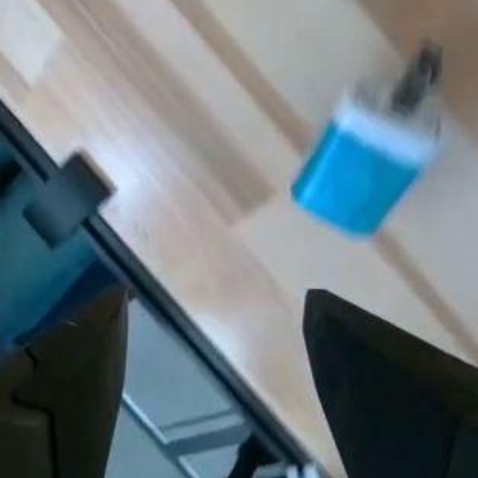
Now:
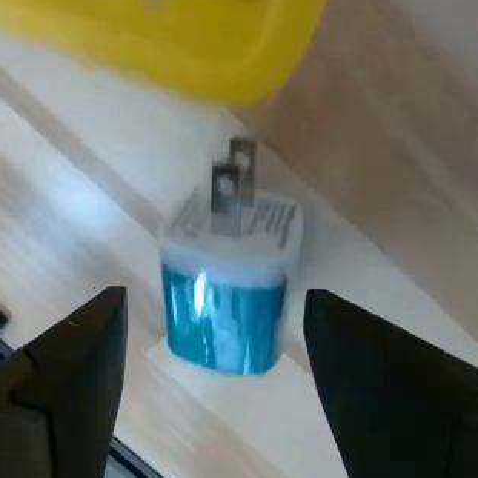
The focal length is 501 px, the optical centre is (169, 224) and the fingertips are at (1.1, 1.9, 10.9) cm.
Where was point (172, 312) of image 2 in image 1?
[318, 164]
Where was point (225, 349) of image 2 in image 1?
[345, 204]
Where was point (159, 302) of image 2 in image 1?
[274, 172]
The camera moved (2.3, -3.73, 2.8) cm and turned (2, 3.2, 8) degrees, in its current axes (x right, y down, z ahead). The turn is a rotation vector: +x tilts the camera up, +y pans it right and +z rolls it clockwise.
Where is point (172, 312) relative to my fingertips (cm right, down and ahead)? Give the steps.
In image 1: (318, 164)
Lens distortion: small
With the camera's turn undone = (318, 164) rotated by (-2, -3.2, -8) degrees = (279, 165)
Disparity in y = 165 − 312 = -147 px
Pixels from centre = 165 − 224 = -59 px
Depth = (focal length × move down − pixels from centre × move ahead) / disparity = (501 × (-3.73) − (-59) × 2.8) / (-147) = (-1868.73 − (-165.2)) / (-147) = -1703.53 / (-147) = 11.6 cm
Right of the camera = (x − centre x) × depth / focal length = (172 − 169) × 11.6 / 501 = 0.1 cm
Down from the camera = (y − centre y) × depth / focal length = (312 − 224) × 11.6 / 501 = 2.0 cm
From the fingertips = (right, down, depth) − fingertips = (0.1, 2.0, 11.6) − (1.1, 1.9, 10.9) = (-1.0, 0.1, 0.7) cm
Between the fingers? maybe
